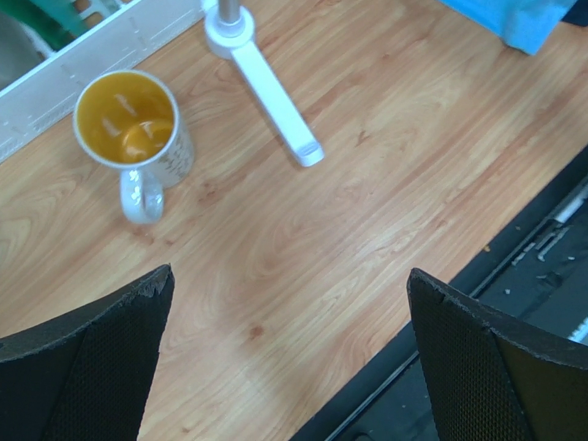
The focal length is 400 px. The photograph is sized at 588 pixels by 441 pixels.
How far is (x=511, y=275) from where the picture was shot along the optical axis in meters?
0.495

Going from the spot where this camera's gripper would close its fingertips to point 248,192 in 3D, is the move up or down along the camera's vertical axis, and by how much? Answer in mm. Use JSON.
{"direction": "up", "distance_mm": 54}

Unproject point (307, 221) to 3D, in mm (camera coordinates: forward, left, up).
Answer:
(470, -16, -1)

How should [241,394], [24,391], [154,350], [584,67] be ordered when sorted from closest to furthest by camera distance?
[24,391] → [154,350] → [241,394] → [584,67]

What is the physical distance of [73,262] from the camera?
1.424 feet

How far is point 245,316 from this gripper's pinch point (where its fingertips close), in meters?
0.320

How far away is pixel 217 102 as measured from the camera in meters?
0.470

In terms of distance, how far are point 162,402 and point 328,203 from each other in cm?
29.1

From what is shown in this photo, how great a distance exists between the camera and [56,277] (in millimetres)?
431

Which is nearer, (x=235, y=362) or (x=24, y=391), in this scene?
(x=24, y=391)

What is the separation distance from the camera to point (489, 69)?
20.39 inches

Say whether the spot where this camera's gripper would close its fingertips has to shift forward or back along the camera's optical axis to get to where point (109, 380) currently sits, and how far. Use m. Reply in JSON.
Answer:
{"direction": "back", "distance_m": 0.054}

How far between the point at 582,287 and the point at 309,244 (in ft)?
1.157

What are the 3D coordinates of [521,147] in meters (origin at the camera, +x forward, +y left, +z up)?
(0.513, -0.294, 0.094)

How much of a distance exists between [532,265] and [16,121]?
0.610 m

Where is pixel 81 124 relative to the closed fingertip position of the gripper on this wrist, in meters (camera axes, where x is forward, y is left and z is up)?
(0.190, 0.181, 0.103)

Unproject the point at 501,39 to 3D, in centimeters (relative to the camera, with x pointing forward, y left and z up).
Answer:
(52.4, -27.3, 23.9)

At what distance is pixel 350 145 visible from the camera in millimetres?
486

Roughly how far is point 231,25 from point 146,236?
25.3cm

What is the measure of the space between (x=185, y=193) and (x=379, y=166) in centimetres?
23.4

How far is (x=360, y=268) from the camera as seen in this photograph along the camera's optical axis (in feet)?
1.552

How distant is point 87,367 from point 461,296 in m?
0.095

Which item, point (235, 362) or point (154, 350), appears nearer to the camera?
point (154, 350)

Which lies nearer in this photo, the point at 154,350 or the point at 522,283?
the point at 154,350

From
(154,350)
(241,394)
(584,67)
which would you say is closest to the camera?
(154,350)

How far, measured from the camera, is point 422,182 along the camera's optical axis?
1.615 feet

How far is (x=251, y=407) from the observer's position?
443mm
